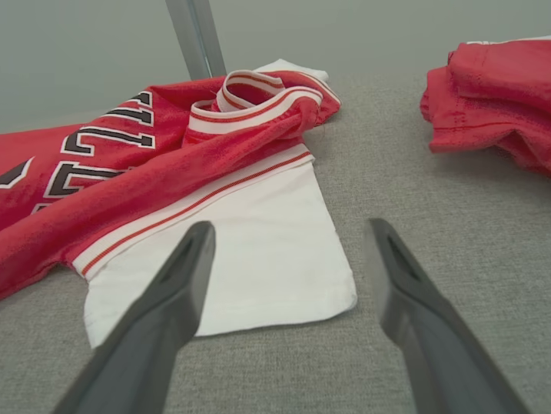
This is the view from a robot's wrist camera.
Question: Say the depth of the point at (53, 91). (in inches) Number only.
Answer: 30.6

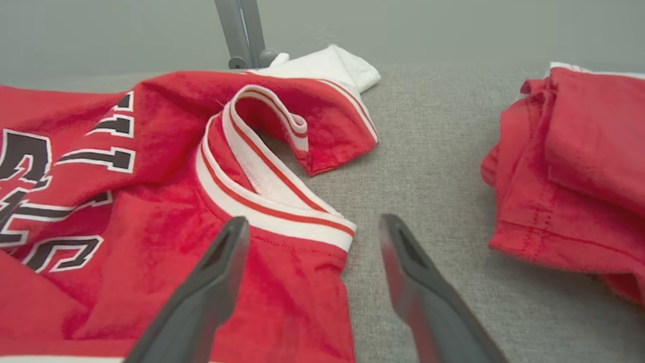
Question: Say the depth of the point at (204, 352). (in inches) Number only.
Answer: 2.7

